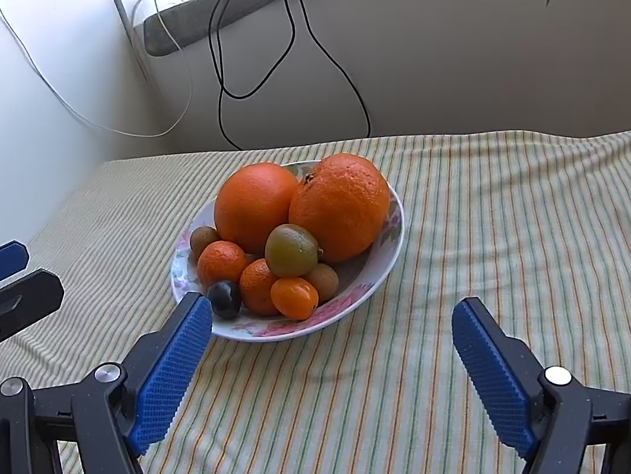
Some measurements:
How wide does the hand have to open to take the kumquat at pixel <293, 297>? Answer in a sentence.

I'd estimate 2.9 centimeters.

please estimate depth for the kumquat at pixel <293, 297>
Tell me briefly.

Roughly 20.5 centimeters from the viewpoint.

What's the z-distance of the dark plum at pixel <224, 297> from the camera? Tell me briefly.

Looks like 21.6 centimeters.

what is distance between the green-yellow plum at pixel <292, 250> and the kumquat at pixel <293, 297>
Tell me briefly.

Best guess: 2.8 centimeters.

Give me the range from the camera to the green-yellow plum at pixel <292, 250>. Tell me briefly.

Somewhere near 21.0 centimeters.

